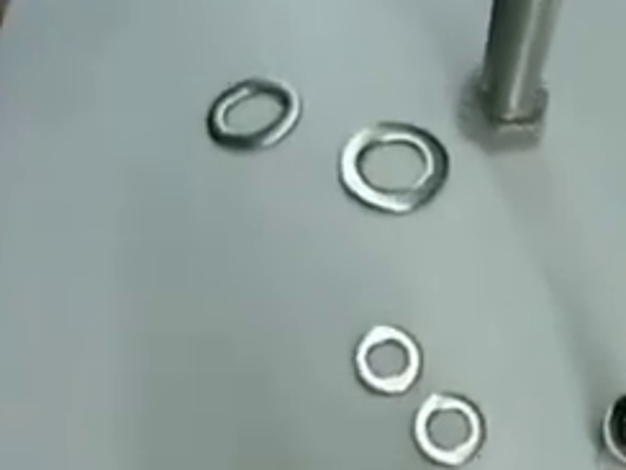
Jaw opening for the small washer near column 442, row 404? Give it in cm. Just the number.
1.9

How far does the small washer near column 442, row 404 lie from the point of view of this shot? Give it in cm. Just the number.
14.3

